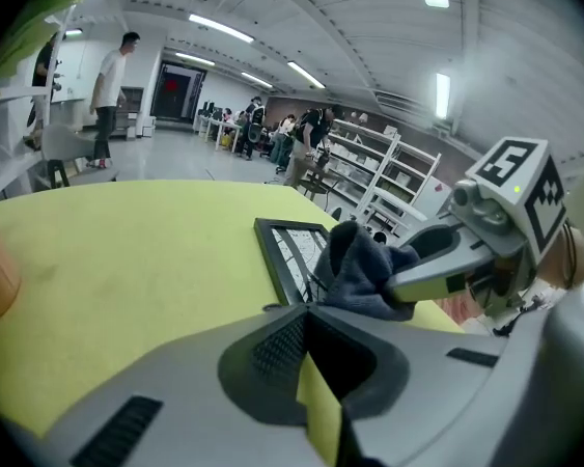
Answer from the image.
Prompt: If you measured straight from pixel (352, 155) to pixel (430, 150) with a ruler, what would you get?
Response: 198.5 centimetres

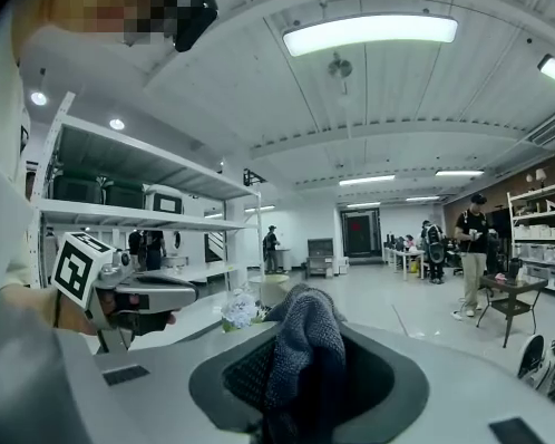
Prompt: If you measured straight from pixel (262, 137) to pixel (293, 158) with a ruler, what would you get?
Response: 90.7 centimetres

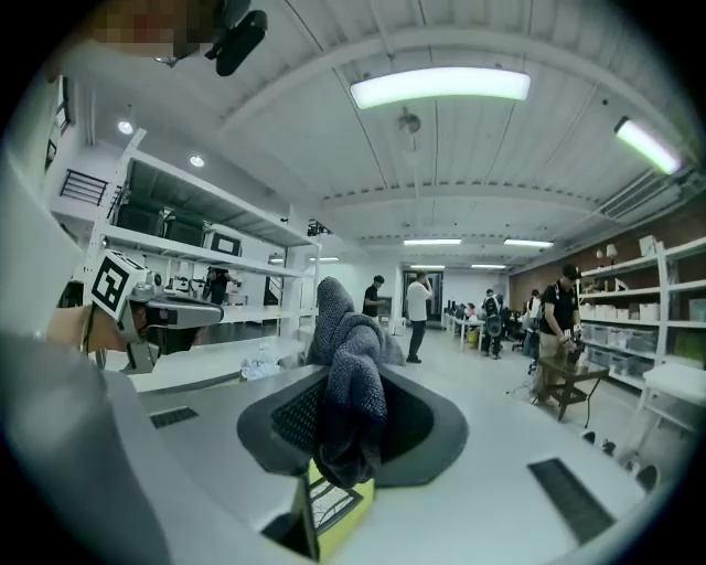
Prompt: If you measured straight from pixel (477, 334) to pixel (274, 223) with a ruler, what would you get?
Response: 553.1 centimetres

